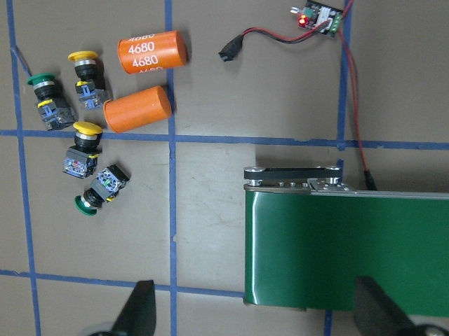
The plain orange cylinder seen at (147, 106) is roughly 0.044 m across.
